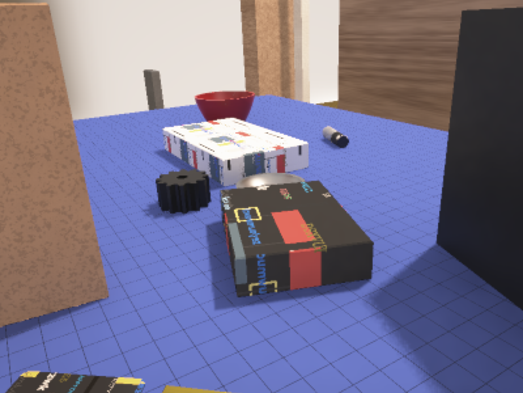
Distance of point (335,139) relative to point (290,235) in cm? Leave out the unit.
27.2
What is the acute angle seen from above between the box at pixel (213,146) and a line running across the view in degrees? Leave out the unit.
60
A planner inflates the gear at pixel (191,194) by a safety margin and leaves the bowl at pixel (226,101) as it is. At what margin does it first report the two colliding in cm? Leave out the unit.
23.0
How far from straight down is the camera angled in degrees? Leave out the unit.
69
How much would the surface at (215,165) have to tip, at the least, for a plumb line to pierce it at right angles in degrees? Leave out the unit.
89
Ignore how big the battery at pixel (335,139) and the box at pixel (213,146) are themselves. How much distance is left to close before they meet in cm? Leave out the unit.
6.5
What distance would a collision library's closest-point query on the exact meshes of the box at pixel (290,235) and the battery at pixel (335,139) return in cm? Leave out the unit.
17.3
